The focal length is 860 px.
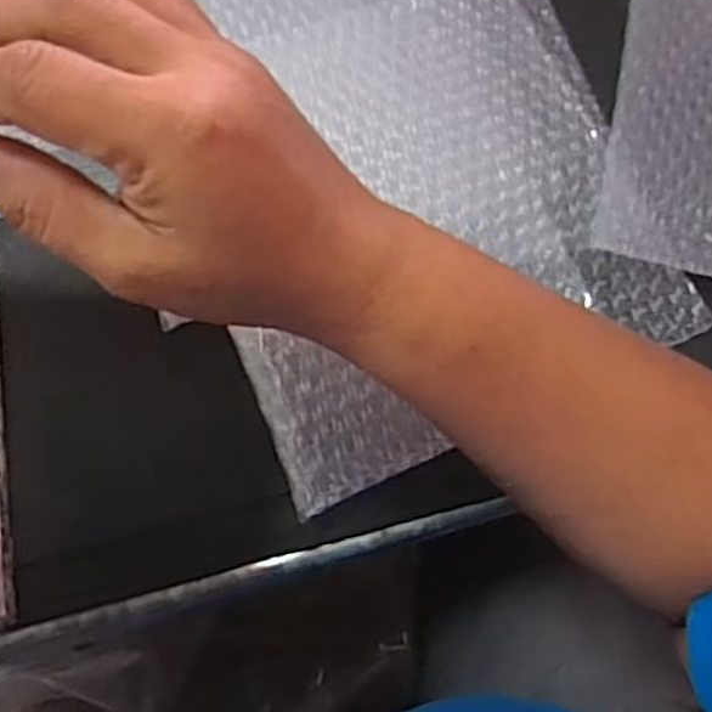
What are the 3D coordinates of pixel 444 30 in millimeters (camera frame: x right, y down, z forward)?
(52, -191, 477)

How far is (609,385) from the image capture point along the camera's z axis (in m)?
0.273

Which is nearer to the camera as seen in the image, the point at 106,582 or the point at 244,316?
the point at 244,316

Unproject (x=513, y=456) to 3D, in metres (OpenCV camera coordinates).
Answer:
(0.052, 0.031, 0.281)

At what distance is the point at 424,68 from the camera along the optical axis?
464mm

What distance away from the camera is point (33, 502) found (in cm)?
43.3

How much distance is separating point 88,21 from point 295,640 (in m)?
0.460

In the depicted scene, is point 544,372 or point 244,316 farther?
point 544,372

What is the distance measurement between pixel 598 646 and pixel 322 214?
0.357 meters

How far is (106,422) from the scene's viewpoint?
0.439 meters

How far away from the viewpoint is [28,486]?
1.427 feet

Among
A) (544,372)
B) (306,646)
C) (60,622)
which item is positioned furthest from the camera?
(306,646)

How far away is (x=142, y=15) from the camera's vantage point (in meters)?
0.212

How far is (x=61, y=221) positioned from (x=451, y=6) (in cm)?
34.3

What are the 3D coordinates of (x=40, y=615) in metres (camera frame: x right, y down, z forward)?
(-0.140, 0.113, 0.419)

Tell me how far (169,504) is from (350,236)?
0.233 meters

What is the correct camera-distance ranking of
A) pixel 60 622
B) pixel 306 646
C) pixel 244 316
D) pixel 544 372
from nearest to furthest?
pixel 244 316, pixel 544 372, pixel 60 622, pixel 306 646

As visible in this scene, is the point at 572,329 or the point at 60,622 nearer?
the point at 572,329

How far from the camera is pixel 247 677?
57.3 centimetres

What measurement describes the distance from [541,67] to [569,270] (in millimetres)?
128

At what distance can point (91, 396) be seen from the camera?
442mm

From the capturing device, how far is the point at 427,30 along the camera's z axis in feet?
1.560

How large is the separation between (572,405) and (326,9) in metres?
0.324
